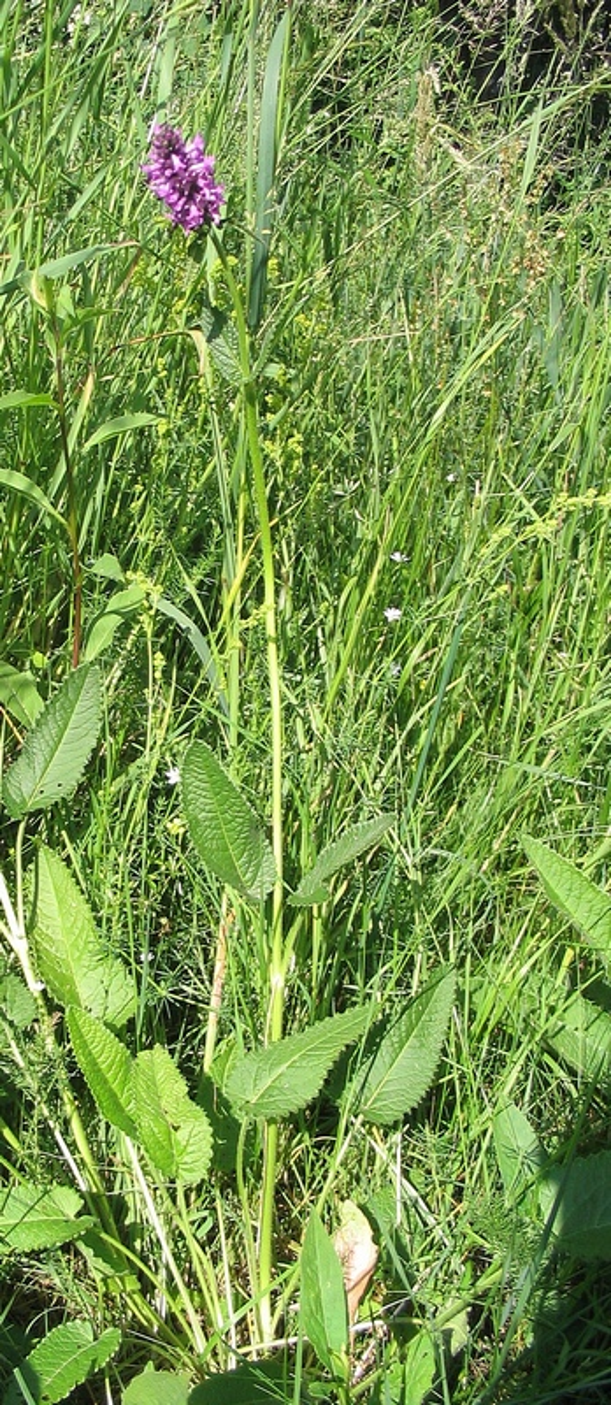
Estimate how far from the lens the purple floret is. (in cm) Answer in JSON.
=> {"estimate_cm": 92}
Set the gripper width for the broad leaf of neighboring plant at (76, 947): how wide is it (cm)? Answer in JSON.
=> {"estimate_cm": 3}
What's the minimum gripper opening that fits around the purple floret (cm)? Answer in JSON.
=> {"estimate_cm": 3}
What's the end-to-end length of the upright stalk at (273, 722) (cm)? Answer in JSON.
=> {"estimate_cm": 50}
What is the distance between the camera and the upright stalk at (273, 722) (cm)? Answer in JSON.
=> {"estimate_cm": 94}
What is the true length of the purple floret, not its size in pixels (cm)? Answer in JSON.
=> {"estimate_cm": 5}
